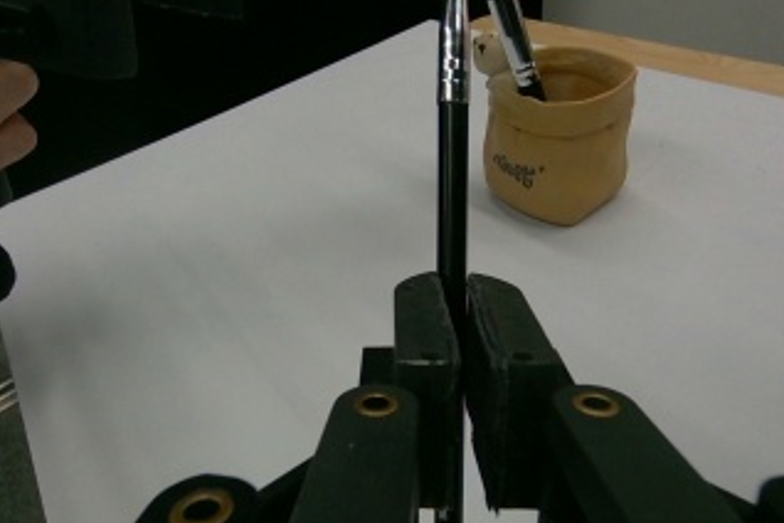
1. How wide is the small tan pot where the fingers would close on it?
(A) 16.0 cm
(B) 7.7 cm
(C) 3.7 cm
B
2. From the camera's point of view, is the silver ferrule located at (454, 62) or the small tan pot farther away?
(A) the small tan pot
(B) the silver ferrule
A
